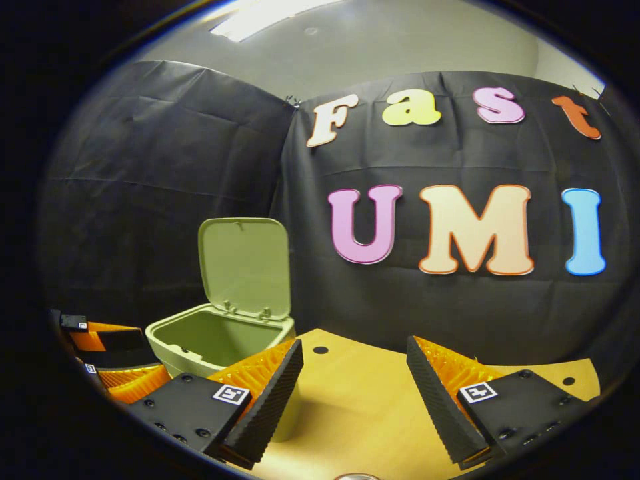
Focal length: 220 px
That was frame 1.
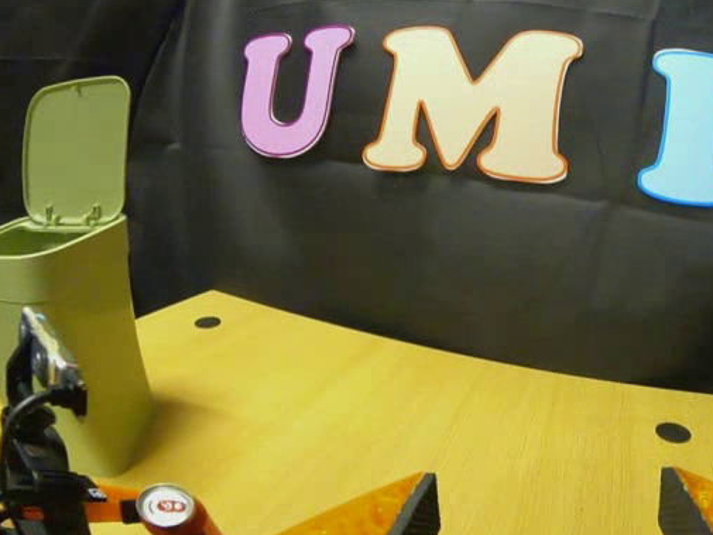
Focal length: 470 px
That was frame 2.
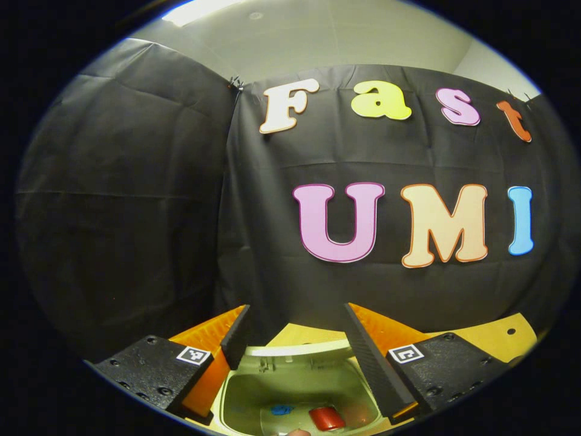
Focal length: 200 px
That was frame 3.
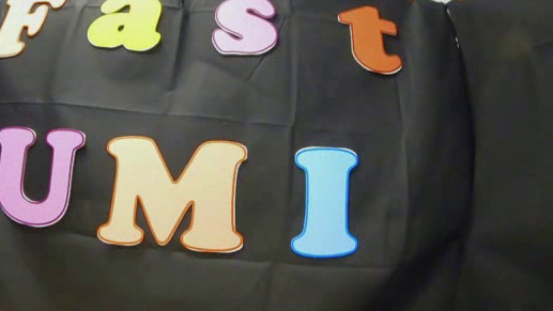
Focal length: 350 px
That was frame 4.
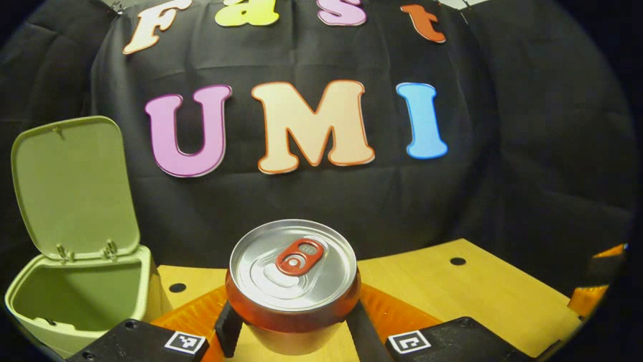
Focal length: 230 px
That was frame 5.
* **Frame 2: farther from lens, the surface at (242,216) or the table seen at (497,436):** surface at (242,216)
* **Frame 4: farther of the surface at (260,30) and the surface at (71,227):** surface at (260,30)
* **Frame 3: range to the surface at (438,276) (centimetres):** 45.5
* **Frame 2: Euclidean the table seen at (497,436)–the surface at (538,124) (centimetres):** 52.0
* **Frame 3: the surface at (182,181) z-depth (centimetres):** 54.4
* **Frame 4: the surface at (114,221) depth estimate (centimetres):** 73.6
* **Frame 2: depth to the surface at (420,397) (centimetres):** 63.7
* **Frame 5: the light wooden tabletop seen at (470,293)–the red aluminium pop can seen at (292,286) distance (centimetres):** 56.2
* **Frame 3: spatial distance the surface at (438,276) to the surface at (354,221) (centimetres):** 36.3
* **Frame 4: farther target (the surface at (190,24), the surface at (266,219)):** surface at (190,24)
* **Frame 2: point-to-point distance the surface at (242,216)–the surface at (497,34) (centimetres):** 62.0
